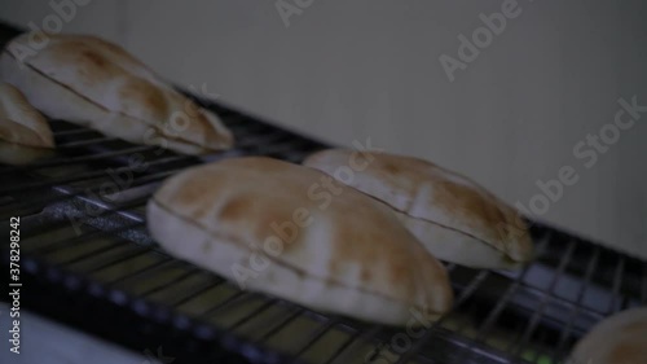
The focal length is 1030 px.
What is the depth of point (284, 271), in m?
0.533
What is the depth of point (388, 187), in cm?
67.5
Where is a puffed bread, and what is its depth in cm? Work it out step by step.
Pixel: (316, 253)
Endpoints: (155, 193), (450, 292)
Span in the image = √((450 − 155)² + (292 − 193)²) = 311 px
Physical span ≈ 16.5 cm
Depth = focal length × physical span ÷ span in the image = 1030 × 16.5 ÷ 311 = 54.6 cm
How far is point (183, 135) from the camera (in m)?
0.728
